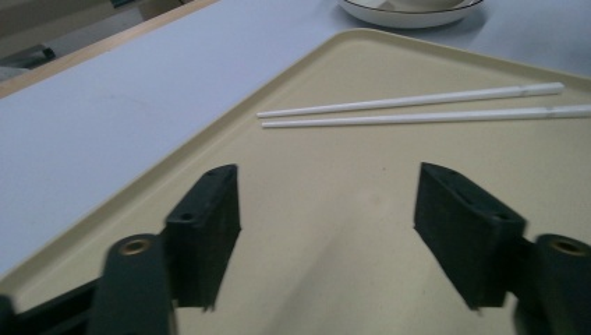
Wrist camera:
camera to pixel (232, 208) distance pls
Roughly is fine.
around 9 centimetres
Need the farther of pixel (431, 228) and pixel (421, 303) from the camera.
pixel (421, 303)
Is it pixel (508, 321) or pixel (509, 211) that's farther from the camera?
pixel (508, 321)
Who's closer to the camera, pixel (250, 73) or pixel (540, 256)?
pixel (540, 256)
Pixel (508, 321) to pixel (250, 73), how far? Roughly is fine.
around 27 centimetres
Can you estimate how far pixel (540, 256) is from pixel (421, 303)? Roughly is fine.
around 9 centimetres
How far is pixel (232, 208) away from pixel (431, 228)? Roughly is fine.
around 6 centimetres
